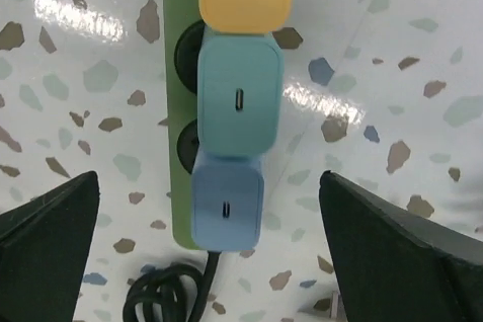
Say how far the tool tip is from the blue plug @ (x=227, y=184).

0.8 centimeters

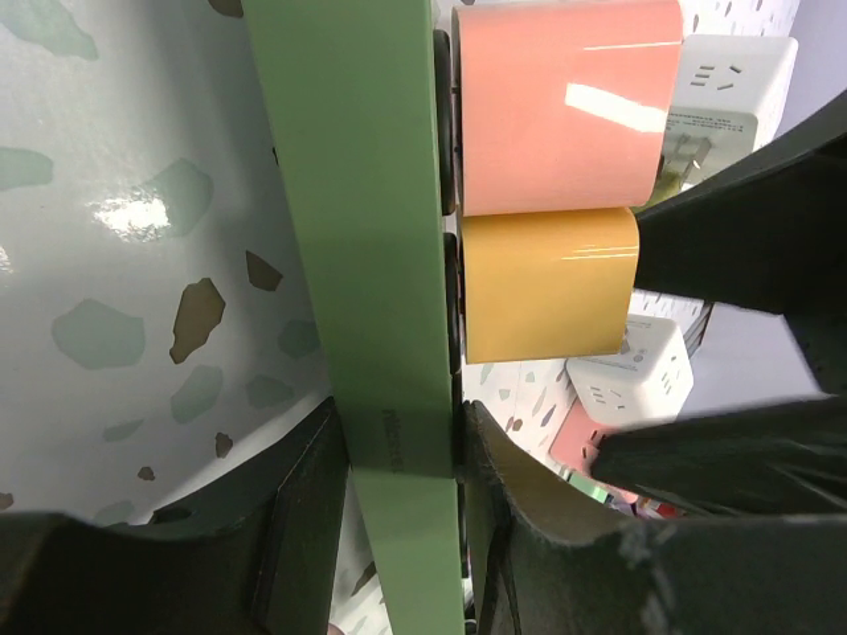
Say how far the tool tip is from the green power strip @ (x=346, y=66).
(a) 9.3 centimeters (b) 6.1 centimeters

(a) 9.3 centimeters

